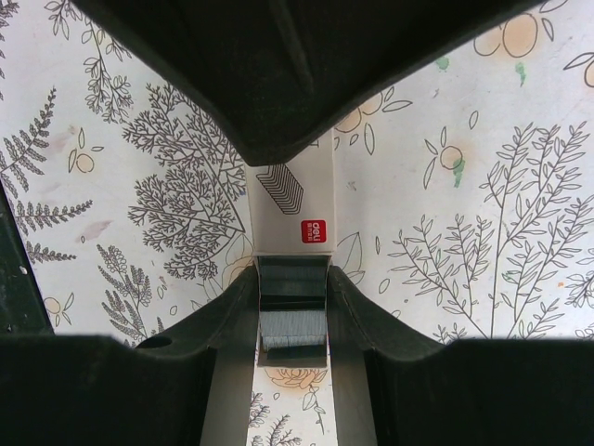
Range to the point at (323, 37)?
That's 6 cm.
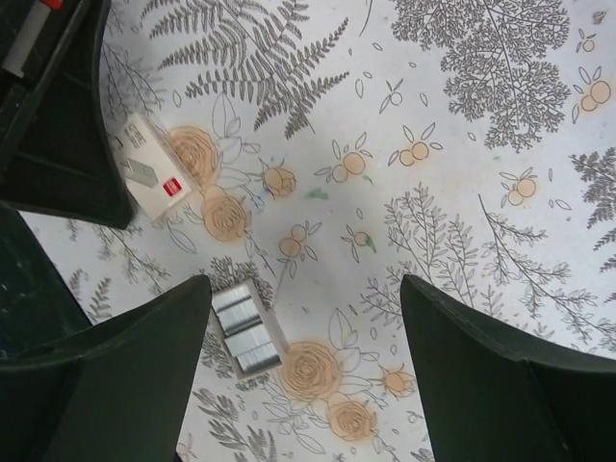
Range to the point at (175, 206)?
That's 23 cm.
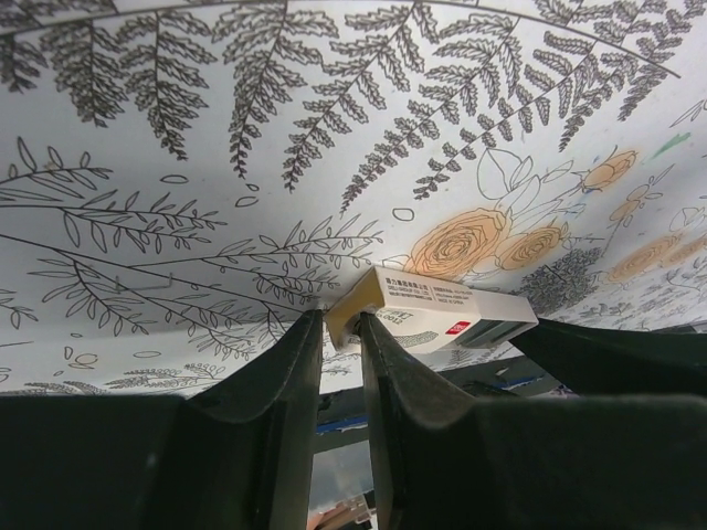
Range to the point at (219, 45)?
That's 7 cm.
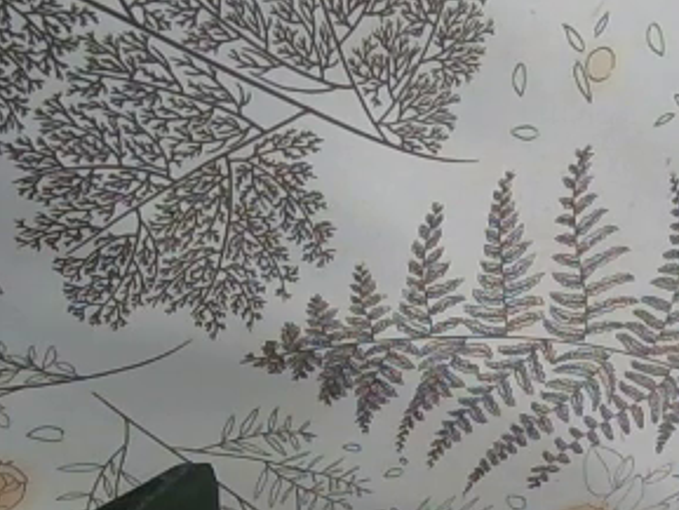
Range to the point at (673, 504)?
That's 29 cm.
